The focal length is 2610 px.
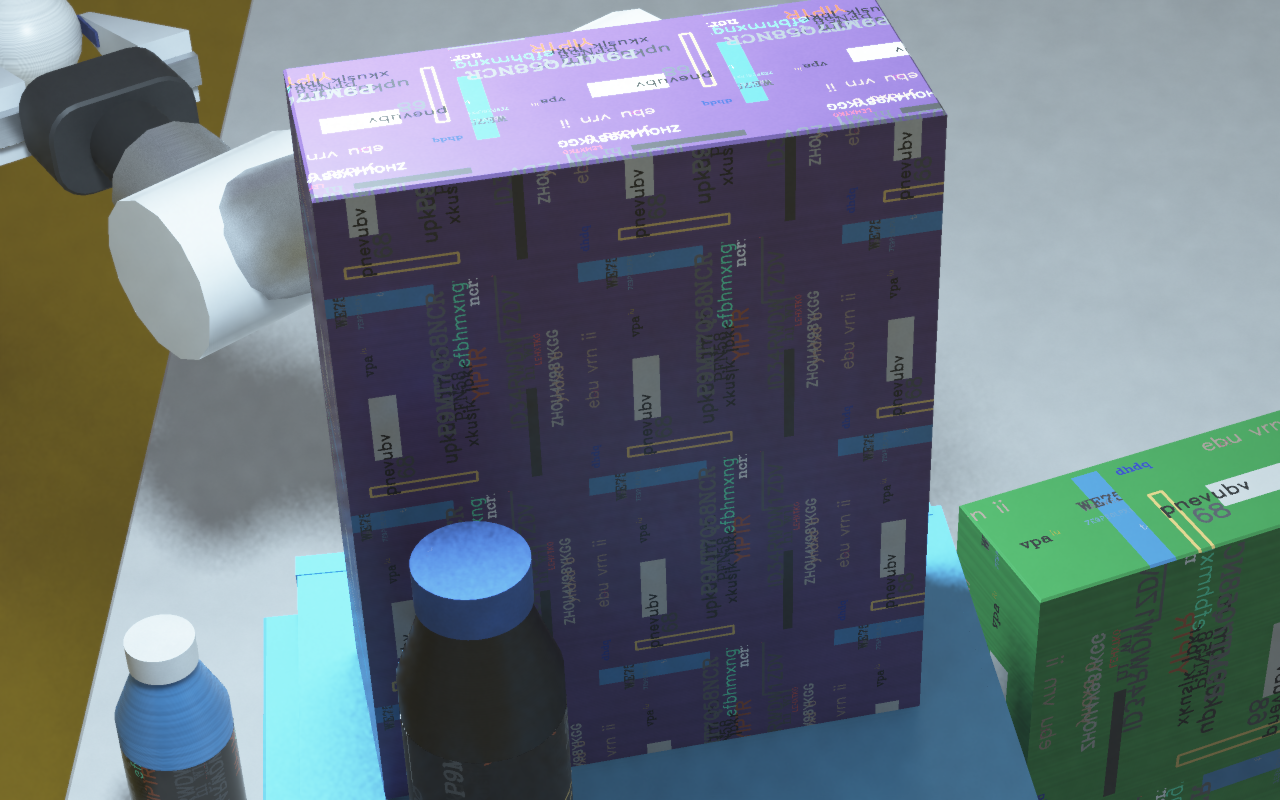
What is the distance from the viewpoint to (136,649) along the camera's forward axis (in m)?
1.094

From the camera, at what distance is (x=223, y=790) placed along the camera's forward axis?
1.132 m

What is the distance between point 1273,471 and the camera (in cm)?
90.6

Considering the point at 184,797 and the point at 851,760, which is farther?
the point at 184,797

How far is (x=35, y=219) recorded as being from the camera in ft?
8.993

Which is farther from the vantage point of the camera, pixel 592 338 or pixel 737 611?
pixel 737 611

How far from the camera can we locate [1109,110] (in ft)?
5.517

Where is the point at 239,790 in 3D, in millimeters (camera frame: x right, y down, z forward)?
(-176, 171, 1145)

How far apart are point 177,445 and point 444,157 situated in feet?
2.685

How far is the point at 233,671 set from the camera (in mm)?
1277

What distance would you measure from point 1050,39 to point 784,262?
1140 mm

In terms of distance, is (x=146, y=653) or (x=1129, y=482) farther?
(x=146, y=653)

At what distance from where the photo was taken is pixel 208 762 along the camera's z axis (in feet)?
3.664

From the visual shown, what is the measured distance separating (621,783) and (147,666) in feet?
1.302

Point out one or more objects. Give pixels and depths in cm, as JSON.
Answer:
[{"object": "box", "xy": [641, 354], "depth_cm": 67.1}]

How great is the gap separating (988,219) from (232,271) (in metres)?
0.603

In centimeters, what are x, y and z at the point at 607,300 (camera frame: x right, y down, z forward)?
(-0.8, -2.5, 65.9)

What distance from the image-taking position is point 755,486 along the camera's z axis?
2.312 feet
